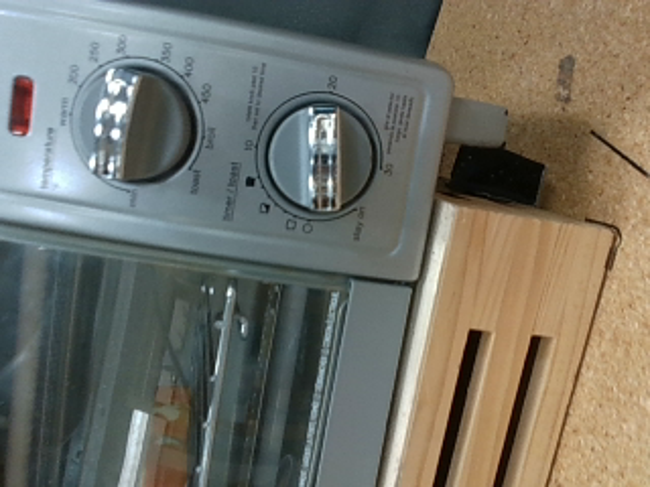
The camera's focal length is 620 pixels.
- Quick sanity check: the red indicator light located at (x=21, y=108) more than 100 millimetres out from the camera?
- yes
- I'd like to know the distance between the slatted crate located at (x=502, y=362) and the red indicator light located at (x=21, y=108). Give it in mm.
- 190 millimetres
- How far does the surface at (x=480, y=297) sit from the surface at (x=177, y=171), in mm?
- 115 millimetres
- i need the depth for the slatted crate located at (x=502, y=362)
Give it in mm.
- 232 millimetres
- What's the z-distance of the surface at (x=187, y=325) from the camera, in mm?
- 228 millimetres
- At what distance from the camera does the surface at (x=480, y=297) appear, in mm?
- 225 millimetres
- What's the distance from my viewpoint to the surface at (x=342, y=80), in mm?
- 209 millimetres
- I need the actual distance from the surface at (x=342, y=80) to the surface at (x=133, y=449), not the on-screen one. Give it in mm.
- 157 millimetres
